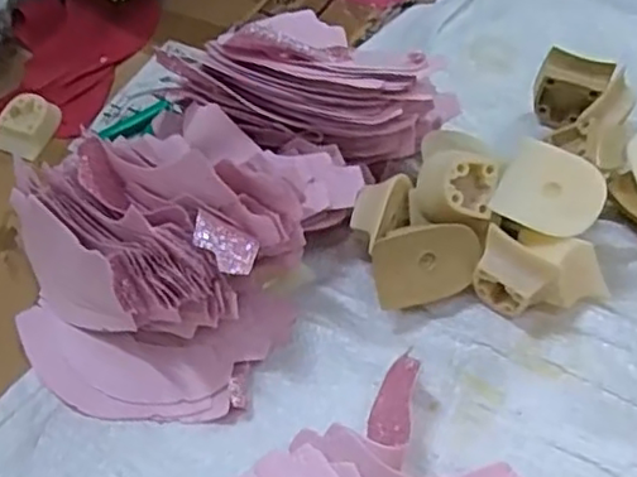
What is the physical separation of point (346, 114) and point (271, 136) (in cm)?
5.2

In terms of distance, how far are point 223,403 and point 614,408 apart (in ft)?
0.63

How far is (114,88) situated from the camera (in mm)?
525

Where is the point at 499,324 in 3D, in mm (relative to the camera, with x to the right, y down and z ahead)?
(95, 46, 408)

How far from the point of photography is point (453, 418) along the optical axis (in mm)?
380

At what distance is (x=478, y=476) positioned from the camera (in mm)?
343

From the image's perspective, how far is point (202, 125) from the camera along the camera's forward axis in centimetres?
43.5

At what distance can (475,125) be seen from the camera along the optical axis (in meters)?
0.49

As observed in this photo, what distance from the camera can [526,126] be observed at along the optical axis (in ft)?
1.63

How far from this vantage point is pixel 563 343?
0.40 metres

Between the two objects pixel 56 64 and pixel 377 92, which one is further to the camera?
pixel 56 64

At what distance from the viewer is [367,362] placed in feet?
1.31

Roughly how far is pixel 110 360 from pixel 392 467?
0.16 metres

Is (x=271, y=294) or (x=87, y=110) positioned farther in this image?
(x=87, y=110)

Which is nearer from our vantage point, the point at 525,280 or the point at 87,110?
the point at 525,280

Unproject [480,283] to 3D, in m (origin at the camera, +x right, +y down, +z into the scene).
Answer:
(0.085, 0.024, 0.407)

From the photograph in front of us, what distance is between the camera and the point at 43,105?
0.50 metres

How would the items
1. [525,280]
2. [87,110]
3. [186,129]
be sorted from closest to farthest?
[525,280] → [186,129] → [87,110]

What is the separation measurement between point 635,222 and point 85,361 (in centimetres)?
30.6

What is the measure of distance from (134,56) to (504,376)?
1.105 ft

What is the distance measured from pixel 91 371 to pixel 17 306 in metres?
0.07

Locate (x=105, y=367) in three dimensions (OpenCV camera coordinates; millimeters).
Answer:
(-111, 67, 392)

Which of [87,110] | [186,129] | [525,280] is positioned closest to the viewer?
[525,280]
